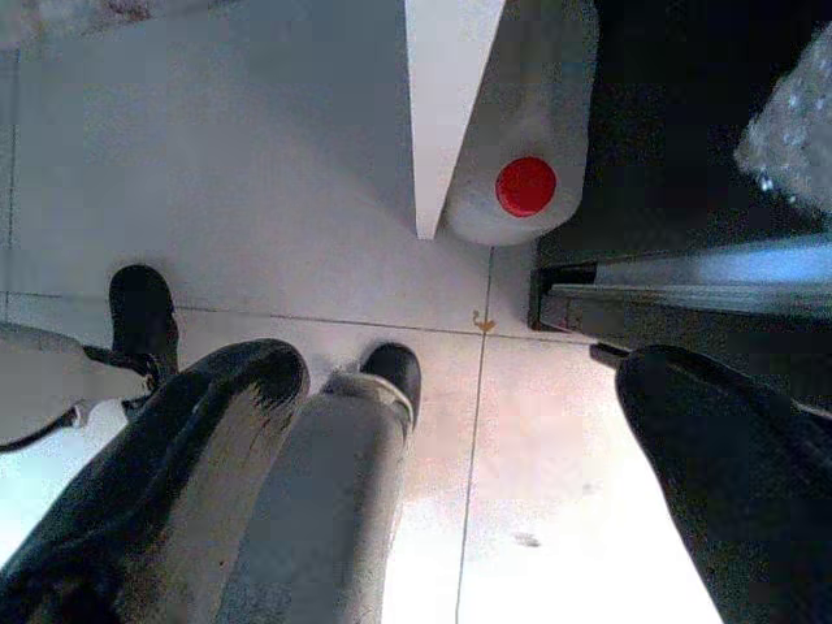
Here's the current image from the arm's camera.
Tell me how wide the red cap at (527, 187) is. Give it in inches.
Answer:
about 1.9 in
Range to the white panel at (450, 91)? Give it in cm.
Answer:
about 16.3 cm
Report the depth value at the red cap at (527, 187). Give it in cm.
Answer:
about 40.6 cm
